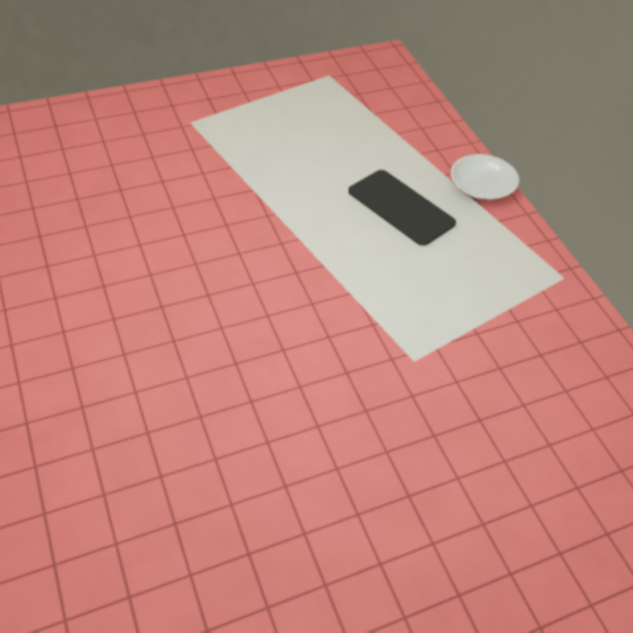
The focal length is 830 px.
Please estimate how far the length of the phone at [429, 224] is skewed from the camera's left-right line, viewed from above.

About 48 degrees

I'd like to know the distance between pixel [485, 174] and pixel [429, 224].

About 145 mm

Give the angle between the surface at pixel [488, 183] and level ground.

About 0 degrees

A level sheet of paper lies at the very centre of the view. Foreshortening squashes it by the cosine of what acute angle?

About 41 degrees

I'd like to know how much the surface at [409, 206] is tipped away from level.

About 0 degrees

